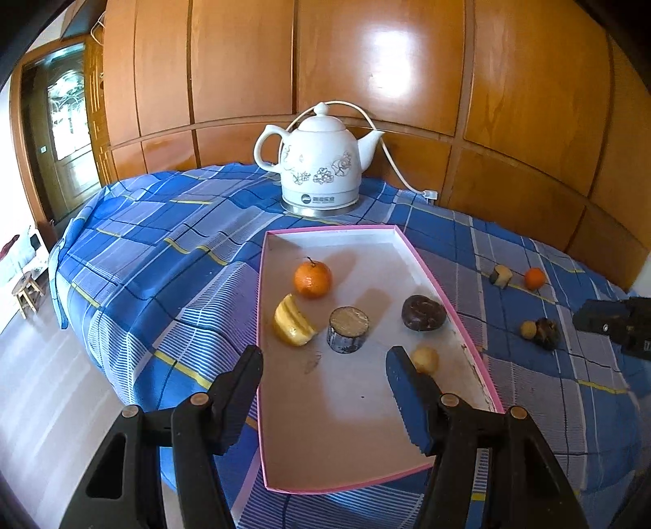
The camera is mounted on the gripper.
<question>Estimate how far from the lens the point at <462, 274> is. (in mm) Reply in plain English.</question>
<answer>The range from the camera to the point at <462, 274> is 320 mm.</answer>
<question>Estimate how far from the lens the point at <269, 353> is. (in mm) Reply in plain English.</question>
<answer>The range from the camera to the point at <269, 353> is 216 mm.</answer>
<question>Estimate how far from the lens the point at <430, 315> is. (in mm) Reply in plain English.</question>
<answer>The range from the camera to the point at <430, 315> is 225 mm.</answer>
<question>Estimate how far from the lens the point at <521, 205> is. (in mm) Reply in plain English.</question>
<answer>The range from the camera to the point at <521, 205> is 420 mm.</answer>
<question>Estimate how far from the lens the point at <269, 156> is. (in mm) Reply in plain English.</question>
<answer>The range from the camera to the point at <269, 156> is 607 mm.</answer>
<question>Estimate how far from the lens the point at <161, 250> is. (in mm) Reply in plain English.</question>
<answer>The range from the camera to the point at <161, 250> is 324 mm.</answer>
